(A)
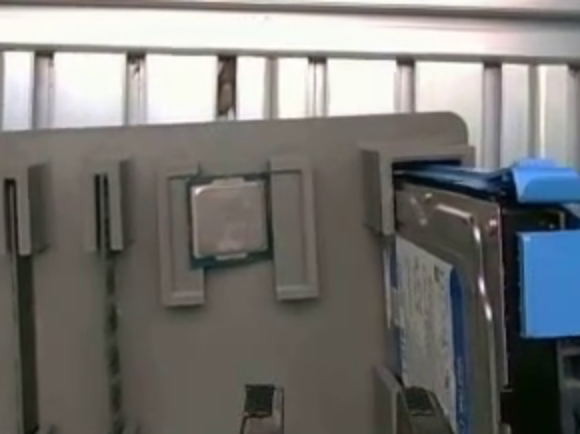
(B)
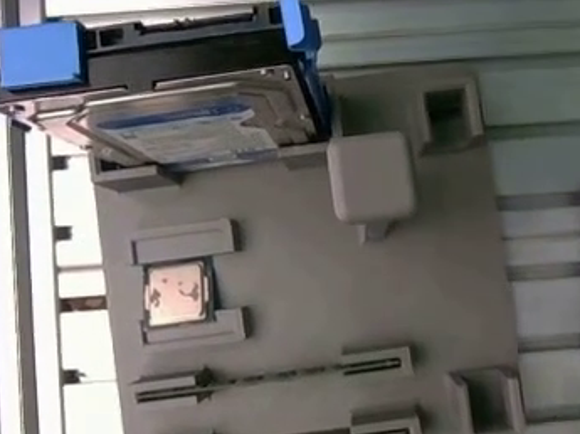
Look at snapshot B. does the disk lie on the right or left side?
left
